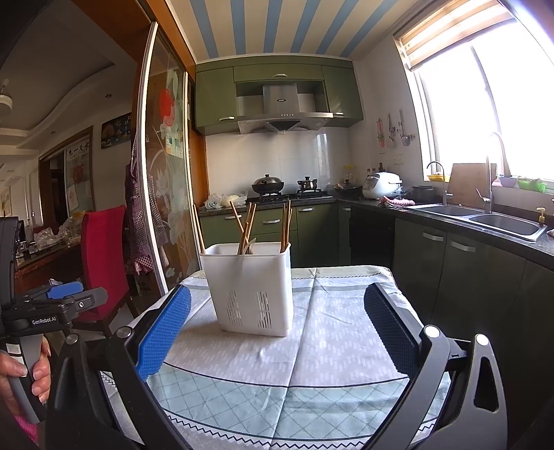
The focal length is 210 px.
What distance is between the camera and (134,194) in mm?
1096

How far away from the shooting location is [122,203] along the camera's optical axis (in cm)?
226.6

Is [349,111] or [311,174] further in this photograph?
[311,174]

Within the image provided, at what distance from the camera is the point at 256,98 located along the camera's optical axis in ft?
7.043

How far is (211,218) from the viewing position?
184.9cm

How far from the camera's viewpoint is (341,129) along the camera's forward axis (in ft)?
7.680

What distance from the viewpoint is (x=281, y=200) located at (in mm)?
1969

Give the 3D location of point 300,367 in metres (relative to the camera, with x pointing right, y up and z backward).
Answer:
(0.037, -0.202, -0.262)

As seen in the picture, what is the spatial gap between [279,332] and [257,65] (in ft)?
7.675

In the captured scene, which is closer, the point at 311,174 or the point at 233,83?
the point at 233,83

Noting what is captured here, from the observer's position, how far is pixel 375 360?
0.809 feet

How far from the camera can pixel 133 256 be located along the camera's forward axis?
4.094 ft

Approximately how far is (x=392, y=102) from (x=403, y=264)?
4.898ft

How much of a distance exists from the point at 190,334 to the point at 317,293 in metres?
0.293

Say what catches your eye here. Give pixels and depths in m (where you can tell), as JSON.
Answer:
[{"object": "cloth-covered table", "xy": [339, 332], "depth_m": 0.329}, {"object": "white plastic utensil holder", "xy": [249, 287], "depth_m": 0.323}, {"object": "red chair", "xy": [104, 263], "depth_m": 0.890}, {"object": "sink counter", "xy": [484, 215]}]

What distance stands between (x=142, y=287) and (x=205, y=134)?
5.971 ft

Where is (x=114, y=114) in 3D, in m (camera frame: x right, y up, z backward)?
(-2.203, 1.564, -1.977)

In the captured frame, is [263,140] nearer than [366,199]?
No
